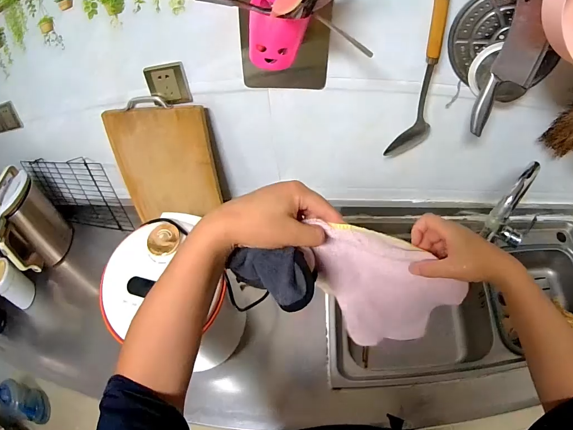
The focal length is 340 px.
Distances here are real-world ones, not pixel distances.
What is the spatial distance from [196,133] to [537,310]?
622mm

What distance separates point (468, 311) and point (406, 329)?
41.8 cm

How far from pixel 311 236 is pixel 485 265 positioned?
8.16 inches

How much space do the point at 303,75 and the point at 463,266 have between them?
1.341 feet

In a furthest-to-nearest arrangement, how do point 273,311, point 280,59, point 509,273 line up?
point 273,311 → point 280,59 → point 509,273

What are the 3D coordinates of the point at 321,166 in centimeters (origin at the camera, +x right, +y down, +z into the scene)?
(7.4, -10.5, 73.4)

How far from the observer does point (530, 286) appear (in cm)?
31.7

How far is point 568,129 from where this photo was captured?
0.488m

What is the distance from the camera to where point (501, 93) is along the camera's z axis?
47.0cm

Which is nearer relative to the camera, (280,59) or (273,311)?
(280,59)

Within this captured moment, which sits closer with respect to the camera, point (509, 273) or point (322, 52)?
point (509, 273)

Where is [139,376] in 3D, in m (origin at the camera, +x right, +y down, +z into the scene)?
(-0.154, 0.154, 0.292)

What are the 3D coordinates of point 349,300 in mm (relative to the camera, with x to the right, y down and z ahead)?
(81, 115, 443)

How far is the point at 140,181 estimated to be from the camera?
0.741 metres

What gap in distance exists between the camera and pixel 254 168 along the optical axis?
0.759 meters

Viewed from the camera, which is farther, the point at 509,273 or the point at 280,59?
the point at 280,59

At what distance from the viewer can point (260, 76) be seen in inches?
22.78

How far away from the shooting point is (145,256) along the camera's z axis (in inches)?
22.43

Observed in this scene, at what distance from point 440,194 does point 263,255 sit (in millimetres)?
592

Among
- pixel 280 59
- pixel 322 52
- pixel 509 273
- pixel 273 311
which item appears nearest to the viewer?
pixel 509 273

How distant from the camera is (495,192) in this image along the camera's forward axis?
0.738m

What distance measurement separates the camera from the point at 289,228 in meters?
0.327

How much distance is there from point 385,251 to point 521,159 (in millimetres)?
536
